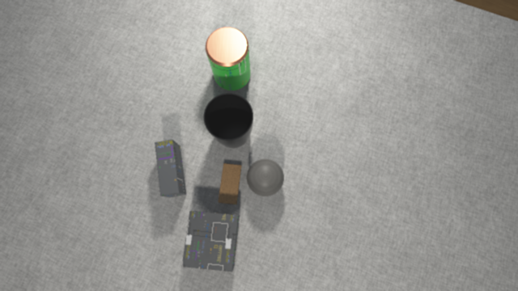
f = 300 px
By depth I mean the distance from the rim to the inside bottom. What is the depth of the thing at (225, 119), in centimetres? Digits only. 10
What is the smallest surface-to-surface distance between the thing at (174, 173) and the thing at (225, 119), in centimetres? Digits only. 7
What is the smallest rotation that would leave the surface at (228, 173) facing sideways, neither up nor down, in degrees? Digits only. 90
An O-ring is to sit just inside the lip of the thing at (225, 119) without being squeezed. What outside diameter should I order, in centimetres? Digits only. 8
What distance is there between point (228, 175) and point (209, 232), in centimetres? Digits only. 11
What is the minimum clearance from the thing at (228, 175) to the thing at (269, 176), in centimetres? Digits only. 2
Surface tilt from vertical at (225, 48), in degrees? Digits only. 90
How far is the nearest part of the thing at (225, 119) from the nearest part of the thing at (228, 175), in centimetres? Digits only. 3
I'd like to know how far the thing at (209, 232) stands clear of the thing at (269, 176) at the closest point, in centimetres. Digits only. 5
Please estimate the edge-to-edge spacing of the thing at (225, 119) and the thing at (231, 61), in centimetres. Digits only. 5
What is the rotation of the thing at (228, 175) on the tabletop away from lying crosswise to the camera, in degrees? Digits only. 84
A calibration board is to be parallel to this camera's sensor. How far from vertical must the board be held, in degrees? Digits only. 77
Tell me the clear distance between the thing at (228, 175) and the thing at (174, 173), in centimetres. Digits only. 6
